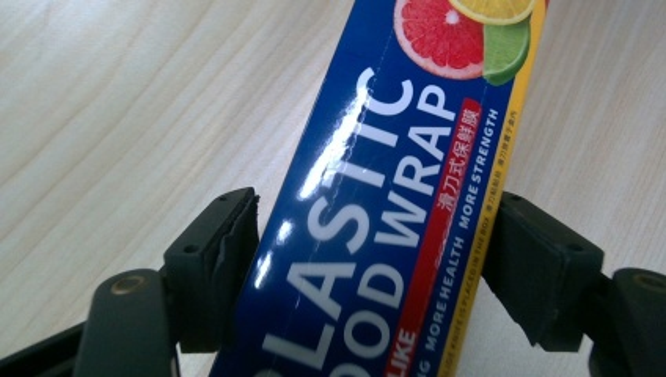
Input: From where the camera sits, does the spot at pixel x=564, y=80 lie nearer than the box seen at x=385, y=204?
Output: No
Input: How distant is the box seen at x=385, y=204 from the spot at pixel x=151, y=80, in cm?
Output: Around 11.7 cm.
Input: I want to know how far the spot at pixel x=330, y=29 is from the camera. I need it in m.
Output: 0.148 m.
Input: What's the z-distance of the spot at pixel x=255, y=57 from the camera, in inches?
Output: I'd say 5.6 in.
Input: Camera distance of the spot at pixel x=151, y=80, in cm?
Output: Depth: 13.8 cm.
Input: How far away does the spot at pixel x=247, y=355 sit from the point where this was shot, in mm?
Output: About 69 mm from the camera.
